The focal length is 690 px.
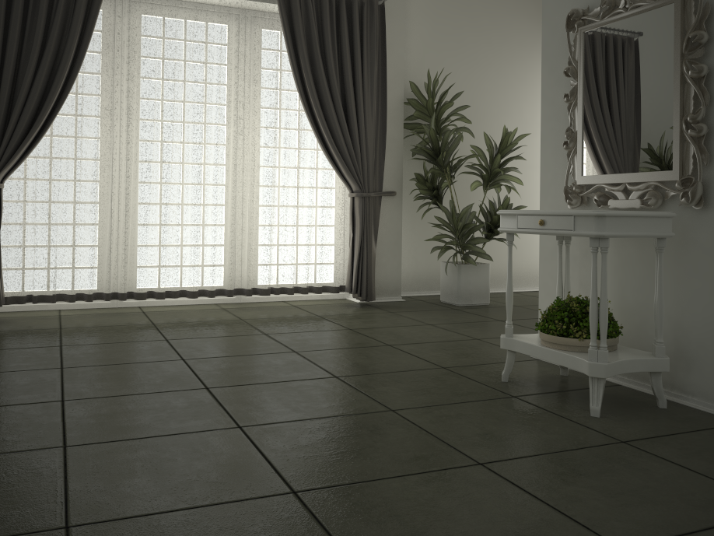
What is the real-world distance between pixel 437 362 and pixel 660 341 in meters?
1.17

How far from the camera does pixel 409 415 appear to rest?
107 inches

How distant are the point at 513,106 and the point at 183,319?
3980 mm

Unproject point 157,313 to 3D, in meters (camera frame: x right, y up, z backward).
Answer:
(-1.51, -0.34, -5.22)

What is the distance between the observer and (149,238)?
5.22 meters

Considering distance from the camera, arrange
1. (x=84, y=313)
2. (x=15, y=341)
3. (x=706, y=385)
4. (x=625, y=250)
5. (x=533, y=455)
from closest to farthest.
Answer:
(x=533, y=455) → (x=706, y=385) → (x=625, y=250) → (x=15, y=341) → (x=84, y=313)

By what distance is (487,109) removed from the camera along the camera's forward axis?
6.77 metres

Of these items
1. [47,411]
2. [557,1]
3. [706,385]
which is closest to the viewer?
[47,411]

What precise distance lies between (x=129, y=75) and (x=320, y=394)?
3225mm

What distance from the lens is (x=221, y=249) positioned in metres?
5.50

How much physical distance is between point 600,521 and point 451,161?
4.16 m

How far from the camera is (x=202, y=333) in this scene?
4.40 m

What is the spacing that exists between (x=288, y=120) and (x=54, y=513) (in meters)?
4.22

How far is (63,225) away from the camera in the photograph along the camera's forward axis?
501cm

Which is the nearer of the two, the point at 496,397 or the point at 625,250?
the point at 496,397

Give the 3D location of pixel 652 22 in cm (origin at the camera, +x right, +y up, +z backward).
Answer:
(130, 108, -294)

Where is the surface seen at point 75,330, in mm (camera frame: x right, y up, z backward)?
(-1805, -397, -4440)

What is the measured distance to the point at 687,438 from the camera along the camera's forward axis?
8.25 feet

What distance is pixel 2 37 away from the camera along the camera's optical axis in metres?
4.53

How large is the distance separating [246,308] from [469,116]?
9.62 feet

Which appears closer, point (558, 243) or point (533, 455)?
point (533, 455)

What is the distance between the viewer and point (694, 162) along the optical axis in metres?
2.87
